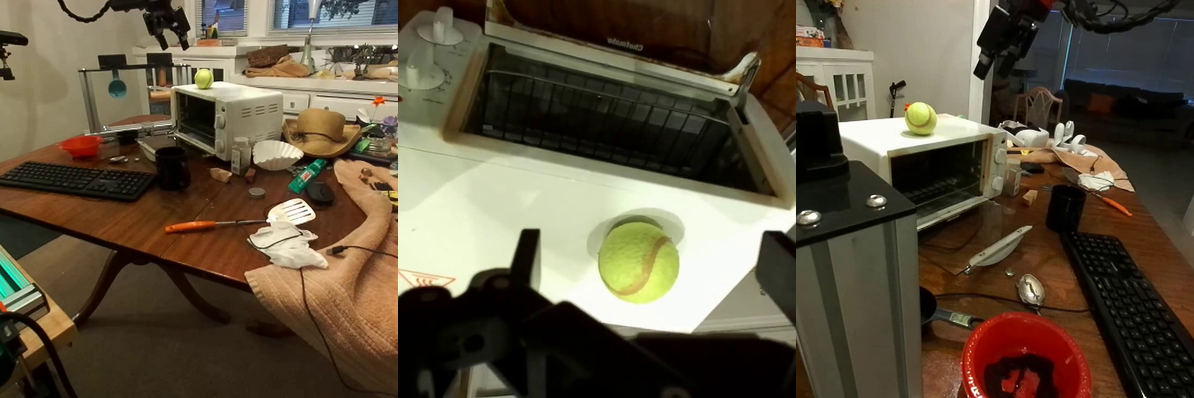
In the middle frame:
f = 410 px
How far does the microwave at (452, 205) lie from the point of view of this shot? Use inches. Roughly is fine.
About 13 in.
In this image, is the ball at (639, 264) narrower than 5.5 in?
Yes
